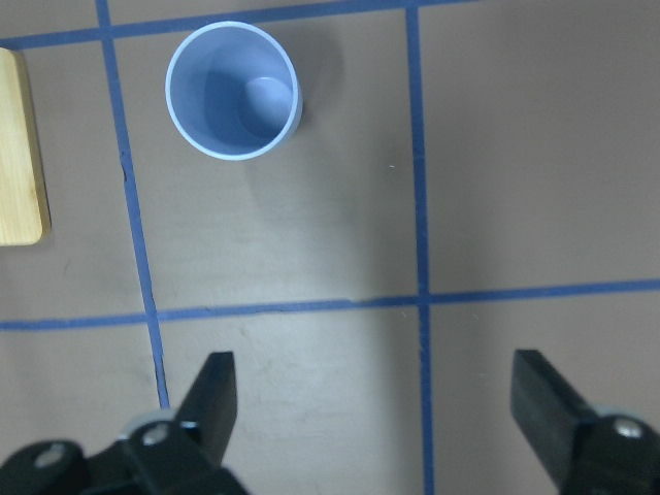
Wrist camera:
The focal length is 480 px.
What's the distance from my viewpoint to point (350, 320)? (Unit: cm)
~41.1 cm

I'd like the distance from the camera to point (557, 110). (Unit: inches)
~14.6 in

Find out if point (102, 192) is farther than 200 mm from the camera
Yes

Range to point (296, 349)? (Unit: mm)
~419 mm

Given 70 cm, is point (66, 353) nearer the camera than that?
Yes

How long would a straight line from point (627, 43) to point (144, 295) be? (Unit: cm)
~43.2 cm

